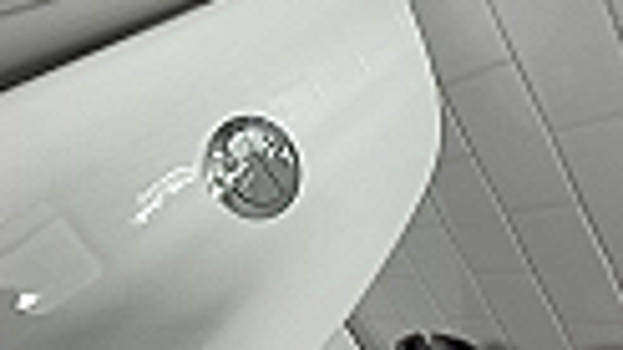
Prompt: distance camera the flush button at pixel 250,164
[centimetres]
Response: 25.8 cm.

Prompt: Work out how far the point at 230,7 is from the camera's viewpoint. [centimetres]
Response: 27.1 cm.

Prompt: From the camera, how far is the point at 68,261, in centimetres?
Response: 19.7 cm.

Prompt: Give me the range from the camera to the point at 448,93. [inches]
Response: 17.4 in.

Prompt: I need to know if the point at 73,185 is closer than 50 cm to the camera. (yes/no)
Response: Yes.

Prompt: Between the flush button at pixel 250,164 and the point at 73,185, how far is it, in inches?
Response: 3.5 in.

